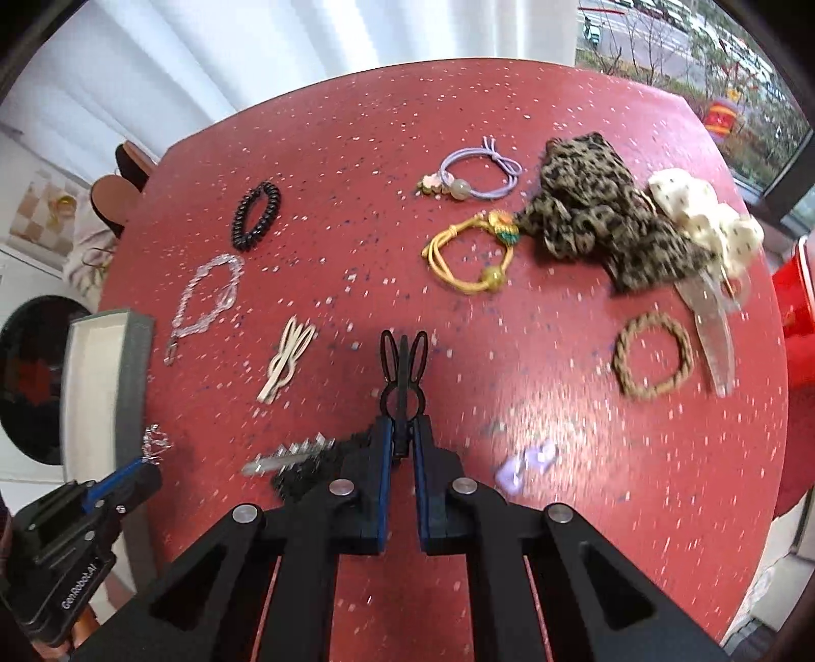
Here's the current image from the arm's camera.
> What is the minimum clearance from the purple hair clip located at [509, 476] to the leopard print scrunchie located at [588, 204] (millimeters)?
approx. 88 millimeters
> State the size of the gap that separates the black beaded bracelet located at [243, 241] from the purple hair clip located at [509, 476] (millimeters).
approx. 221 millimeters
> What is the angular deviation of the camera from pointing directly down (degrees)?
approx. 19°
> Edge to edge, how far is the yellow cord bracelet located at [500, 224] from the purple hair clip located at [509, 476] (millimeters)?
approx. 83 millimeters
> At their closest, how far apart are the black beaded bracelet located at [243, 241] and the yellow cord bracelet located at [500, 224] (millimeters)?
approx. 125 millimeters
